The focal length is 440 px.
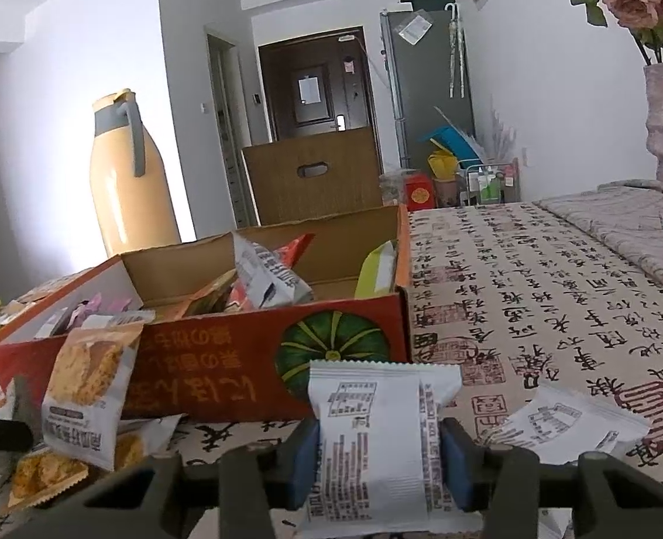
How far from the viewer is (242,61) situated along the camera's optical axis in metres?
4.113

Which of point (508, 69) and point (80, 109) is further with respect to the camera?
point (80, 109)

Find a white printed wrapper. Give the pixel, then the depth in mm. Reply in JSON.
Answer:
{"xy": [372, 452], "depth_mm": 114}

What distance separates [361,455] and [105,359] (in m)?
0.151

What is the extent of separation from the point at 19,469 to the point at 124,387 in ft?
0.318

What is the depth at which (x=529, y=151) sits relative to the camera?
5.574 feet

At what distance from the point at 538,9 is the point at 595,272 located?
4.545 feet

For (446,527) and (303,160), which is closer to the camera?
(446,527)

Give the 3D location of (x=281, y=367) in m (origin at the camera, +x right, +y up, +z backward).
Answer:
(-0.026, -0.049, -0.215)

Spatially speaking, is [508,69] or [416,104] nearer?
[508,69]

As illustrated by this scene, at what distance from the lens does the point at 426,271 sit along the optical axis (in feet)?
1.386

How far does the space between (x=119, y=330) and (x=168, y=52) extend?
303.7 cm

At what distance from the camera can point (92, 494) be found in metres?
0.066

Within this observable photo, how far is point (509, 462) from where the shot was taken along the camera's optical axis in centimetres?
8.0

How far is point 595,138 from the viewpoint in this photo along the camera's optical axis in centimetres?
103.5

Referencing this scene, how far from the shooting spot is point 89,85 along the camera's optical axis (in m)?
2.622

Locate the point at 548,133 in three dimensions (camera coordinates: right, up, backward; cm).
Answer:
(78.7, 53.4, -142.9)

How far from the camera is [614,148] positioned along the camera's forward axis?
935 mm
